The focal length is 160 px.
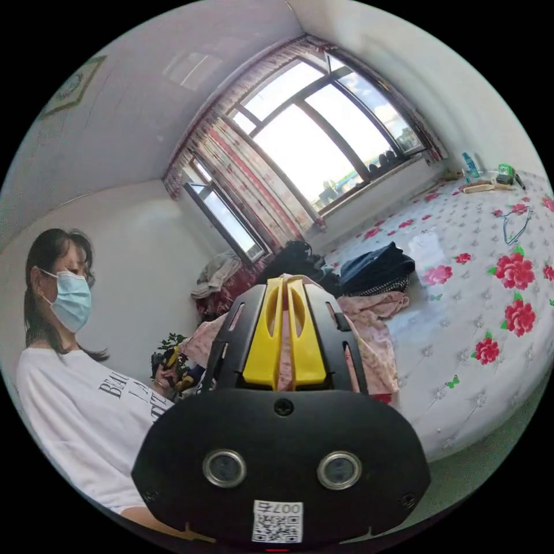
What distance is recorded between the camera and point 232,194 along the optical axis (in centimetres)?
216.3

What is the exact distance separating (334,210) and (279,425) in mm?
2195

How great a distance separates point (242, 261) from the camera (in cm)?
222.8

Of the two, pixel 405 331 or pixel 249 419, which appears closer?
pixel 249 419

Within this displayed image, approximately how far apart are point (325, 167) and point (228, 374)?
8.304ft

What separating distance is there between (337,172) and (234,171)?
145.6cm

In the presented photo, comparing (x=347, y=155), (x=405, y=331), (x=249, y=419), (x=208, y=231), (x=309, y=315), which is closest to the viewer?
(x=249, y=419)

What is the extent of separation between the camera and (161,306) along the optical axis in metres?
1.676

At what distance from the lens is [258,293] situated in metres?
0.102

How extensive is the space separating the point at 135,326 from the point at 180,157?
8.574ft

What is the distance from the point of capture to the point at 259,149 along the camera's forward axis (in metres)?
1.781

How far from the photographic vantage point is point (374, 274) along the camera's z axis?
2.308 feet

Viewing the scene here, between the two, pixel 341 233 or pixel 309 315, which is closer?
pixel 309 315

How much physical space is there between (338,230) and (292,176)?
3.347 ft

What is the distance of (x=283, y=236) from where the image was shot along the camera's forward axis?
2248mm

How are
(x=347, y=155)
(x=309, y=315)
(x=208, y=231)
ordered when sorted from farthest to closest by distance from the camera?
(x=208, y=231) → (x=347, y=155) → (x=309, y=315)

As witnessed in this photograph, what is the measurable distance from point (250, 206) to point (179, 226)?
1231mm

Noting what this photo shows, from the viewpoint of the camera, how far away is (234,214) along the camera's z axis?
243.5 centimetres

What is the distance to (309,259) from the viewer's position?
3.014 ft

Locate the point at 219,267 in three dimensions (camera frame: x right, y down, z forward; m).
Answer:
(-0.784, -0.218, 2.075)

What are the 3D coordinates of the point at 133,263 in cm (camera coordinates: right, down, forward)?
(-182.4, -25.7, 156.3)

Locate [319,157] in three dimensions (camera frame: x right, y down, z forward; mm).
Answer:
(576, -1738, 1807)
